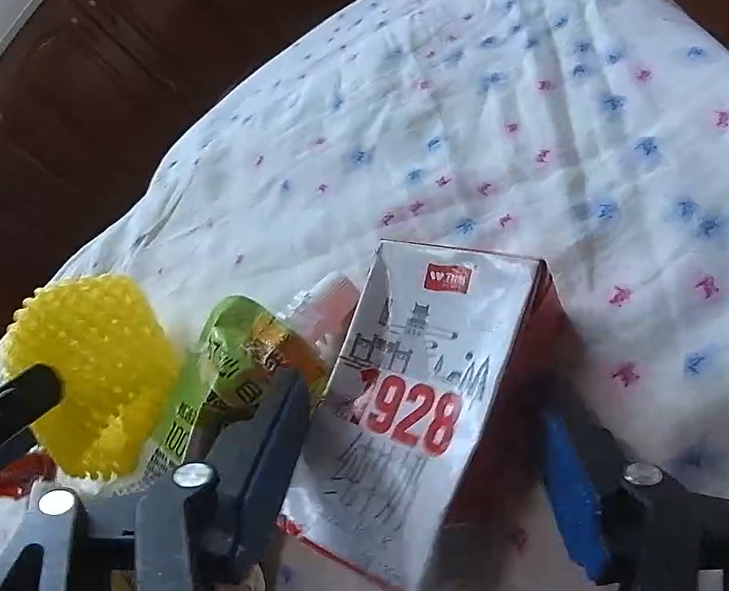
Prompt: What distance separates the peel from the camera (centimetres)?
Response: not in the image

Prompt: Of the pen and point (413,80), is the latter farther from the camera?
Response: no pen in this image

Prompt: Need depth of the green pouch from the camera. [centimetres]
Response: 15.7 centimeters

